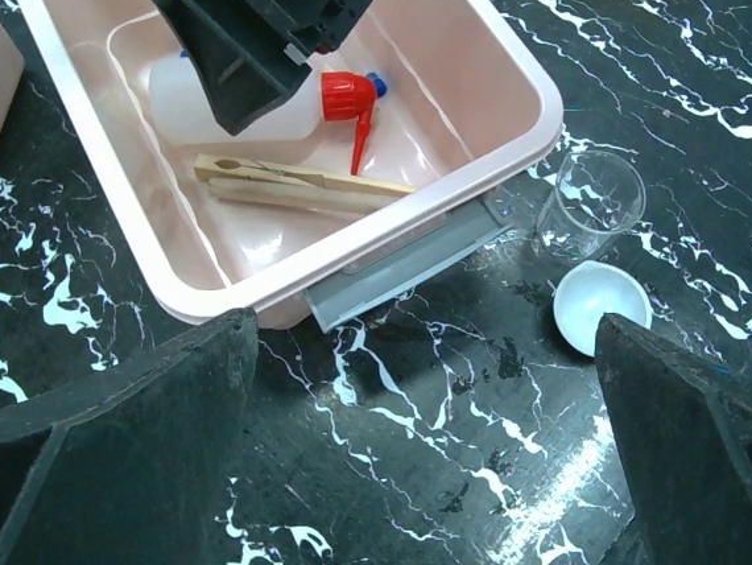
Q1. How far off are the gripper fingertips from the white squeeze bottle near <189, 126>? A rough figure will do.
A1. 0.30 metres

